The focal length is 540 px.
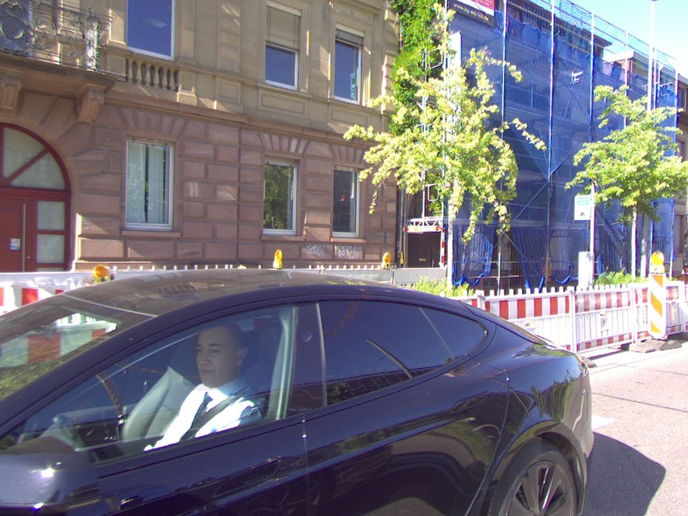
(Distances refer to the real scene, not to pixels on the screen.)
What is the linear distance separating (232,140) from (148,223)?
2655 mm

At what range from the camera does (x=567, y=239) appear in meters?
22.0

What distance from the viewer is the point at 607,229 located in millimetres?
21267

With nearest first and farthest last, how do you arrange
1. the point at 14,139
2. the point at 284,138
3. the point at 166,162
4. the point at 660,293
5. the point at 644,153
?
the point at 660,293, the point at 14,139, the point at 166,162, the point at 284,138, the point at 644,153

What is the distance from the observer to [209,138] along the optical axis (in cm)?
1221

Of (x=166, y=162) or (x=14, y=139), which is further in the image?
(x=166, y=162)

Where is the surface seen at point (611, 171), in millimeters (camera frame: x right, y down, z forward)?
(8511, -2654, 17203)

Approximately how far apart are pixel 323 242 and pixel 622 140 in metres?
10.5

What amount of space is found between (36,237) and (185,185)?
3.08 meters

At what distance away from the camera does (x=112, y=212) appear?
1098 centimetres

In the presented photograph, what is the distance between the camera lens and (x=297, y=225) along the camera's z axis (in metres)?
14.0

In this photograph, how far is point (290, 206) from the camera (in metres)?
14.3

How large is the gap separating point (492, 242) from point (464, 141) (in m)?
5.60

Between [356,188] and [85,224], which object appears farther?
[356,188]

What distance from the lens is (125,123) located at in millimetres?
11077

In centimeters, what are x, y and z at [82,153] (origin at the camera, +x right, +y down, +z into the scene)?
(-512, -196, 1058)

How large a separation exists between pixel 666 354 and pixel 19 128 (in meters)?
12.3

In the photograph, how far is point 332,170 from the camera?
55.2 ft

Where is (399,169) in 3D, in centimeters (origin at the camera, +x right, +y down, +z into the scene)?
(126, -195, 1231)

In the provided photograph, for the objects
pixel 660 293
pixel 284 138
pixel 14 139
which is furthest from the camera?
pixel 284 138

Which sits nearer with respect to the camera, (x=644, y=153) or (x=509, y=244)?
(x=644, y=153)

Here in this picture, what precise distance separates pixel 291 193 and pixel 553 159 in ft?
30.7

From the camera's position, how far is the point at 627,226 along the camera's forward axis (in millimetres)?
21030
